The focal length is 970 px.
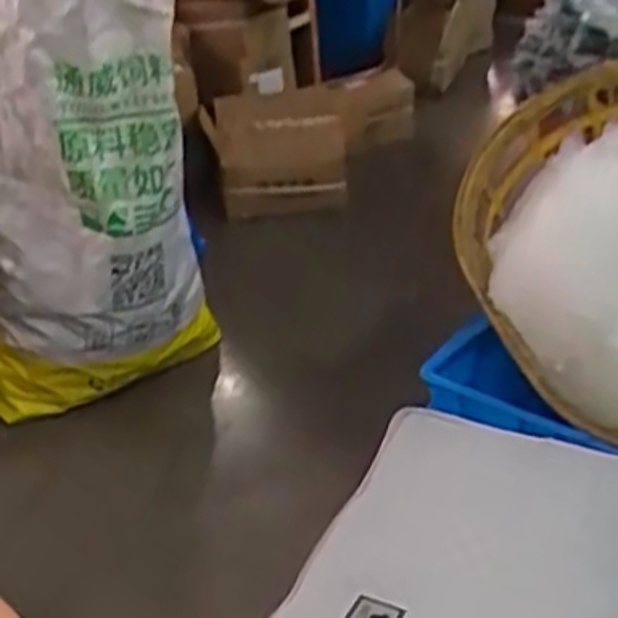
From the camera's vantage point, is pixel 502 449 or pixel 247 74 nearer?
pixel 502 449

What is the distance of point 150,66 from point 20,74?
23.4 cm

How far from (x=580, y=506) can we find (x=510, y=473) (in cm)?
6.3

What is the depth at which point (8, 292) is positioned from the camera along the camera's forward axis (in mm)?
1775

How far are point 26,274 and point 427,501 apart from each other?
1.10 m

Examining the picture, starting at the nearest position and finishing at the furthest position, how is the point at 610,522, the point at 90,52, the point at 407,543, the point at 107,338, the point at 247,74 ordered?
the point at 610,522
the point at 407,543
the point at 90,52
the point at 107,338
the point at 247,74

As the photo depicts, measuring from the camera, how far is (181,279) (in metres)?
1.76

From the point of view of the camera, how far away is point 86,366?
5.881ft

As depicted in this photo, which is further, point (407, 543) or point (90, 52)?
point (90, 52)

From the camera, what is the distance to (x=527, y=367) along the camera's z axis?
1230mm

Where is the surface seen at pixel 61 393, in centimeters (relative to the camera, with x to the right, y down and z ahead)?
(-46.7, 15.9, 181.0)

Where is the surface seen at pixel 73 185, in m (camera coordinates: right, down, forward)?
(-0.397, -0.207, 1.628)

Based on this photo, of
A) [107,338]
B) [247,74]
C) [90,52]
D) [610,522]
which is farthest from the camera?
[247,74]

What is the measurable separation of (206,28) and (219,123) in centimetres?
28.2

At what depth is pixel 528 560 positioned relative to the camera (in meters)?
0.83

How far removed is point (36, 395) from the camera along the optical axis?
5.988 feet

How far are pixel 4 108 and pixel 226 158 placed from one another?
102.8cm

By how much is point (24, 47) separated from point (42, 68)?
0.138ft

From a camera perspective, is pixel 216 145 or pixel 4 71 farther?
pixel 216 145

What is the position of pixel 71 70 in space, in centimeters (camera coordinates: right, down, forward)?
(-38.1, -38.3, 155.7)

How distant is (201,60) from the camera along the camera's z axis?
254.3cm

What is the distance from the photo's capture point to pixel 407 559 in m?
0.88

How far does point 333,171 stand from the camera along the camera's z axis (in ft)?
8.55
